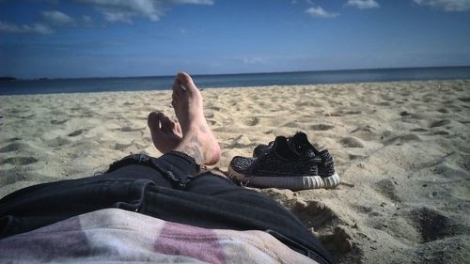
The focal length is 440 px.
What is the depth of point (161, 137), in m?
1.53
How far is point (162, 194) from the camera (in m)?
0.69
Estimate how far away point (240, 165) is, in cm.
122.1
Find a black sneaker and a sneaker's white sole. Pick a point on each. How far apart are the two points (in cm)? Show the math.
Black sneaker: at (281, 169), depth ≈ 117.7 cm
Sneaker's white sole: at (287, 181), depth ≈ 115.4 cm
Offset in the image plane ≈ 3.2 cm
Depth offset = 117.7 - 115.4 = 2.3 cm
Distance = √(offset in the image plane² + depth offset²) = √(3.2² + 2.3²) = 3.9 cm
